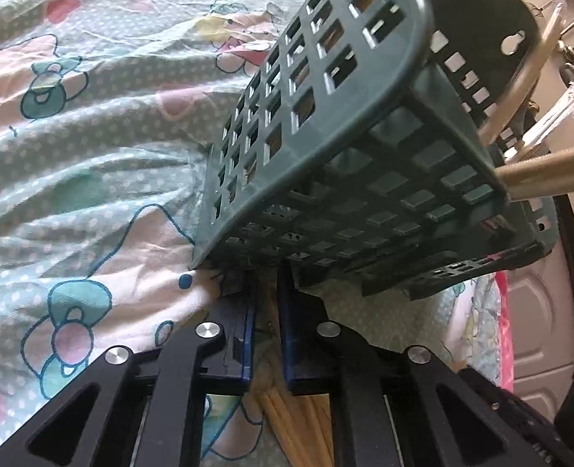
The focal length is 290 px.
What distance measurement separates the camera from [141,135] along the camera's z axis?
0.387ft

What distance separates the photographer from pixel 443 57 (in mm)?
97

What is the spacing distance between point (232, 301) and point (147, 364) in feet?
0.117

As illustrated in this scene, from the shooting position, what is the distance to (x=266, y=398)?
0.372 feet

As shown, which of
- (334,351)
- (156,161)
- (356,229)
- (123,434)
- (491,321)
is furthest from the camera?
(491,321)

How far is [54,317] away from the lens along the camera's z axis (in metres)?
0.075

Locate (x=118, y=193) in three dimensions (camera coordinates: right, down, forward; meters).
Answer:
(-0.069, -0.015, 0.105)

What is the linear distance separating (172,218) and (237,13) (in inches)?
7.85

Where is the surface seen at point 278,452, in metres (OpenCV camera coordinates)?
(-0.001, 0.101, 0.107)

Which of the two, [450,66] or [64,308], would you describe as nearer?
[64,308]

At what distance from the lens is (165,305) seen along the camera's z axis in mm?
102

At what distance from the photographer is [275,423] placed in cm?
11.0

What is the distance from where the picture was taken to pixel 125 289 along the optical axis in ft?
0.312

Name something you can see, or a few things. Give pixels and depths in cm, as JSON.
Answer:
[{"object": "dark green lattice utensil basket", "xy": [339, 151], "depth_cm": 5.2}]

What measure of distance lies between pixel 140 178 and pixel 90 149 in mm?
27

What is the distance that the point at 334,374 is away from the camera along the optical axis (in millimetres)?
69

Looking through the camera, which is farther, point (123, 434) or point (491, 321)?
point (491, 321)

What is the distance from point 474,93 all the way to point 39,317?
0.212 meters
